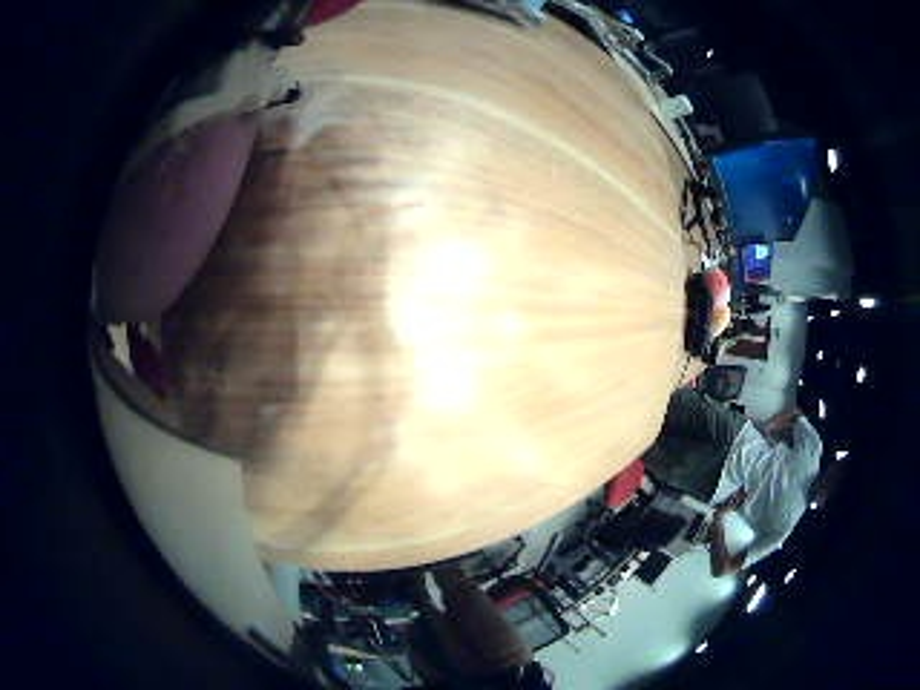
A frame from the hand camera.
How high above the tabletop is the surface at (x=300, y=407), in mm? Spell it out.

Zero millimetres

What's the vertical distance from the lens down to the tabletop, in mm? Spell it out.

Ninety-five millimetres

